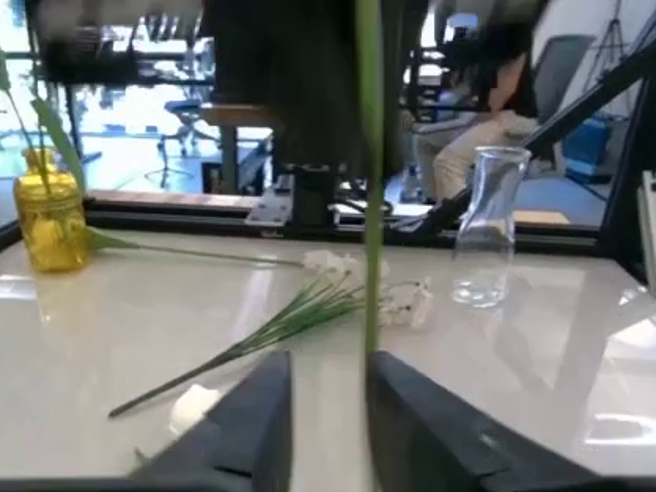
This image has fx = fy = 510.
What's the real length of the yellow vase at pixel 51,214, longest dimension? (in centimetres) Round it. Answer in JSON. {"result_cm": 13}
